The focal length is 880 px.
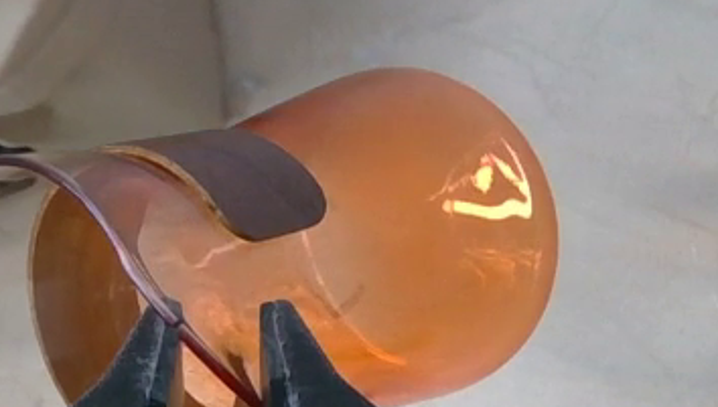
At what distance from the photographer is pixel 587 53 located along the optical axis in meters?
0.425

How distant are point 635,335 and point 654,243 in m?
0.040

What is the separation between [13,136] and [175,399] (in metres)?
0.241

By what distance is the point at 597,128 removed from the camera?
415 millimetres

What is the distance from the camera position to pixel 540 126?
16.64 inches

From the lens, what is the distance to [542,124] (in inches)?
16.63

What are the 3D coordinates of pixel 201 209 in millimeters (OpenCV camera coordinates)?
(-29, 1, 161)

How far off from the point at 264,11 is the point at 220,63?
3.7cm

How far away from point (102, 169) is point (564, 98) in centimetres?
30.2

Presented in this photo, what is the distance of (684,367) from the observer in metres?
0.380

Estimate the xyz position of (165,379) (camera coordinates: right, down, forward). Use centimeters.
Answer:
(-3.0, 2.7, 13.0)

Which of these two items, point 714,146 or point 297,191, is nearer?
point 297,191

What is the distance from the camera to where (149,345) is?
138mm

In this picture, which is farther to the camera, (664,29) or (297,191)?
(664,29)

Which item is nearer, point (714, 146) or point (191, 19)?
point (714, 146)

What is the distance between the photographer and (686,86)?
409 millimetres

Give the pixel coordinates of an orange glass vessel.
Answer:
[357, 237]

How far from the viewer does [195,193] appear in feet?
0.531
